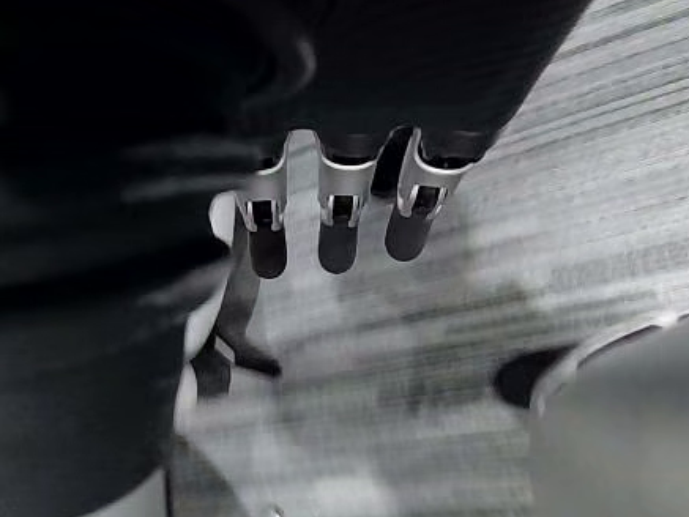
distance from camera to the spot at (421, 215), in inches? 6.2 in from the camera.
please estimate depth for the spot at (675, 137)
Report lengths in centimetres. Roughly 53.2 cm from the viewpoint.
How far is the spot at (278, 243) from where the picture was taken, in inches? The depth is 6.8 in.
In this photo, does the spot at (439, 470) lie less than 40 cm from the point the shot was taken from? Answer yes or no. no
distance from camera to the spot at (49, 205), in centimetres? The spot at (49, 205) sits about 4.0 cm away.
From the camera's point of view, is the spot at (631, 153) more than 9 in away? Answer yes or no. yes
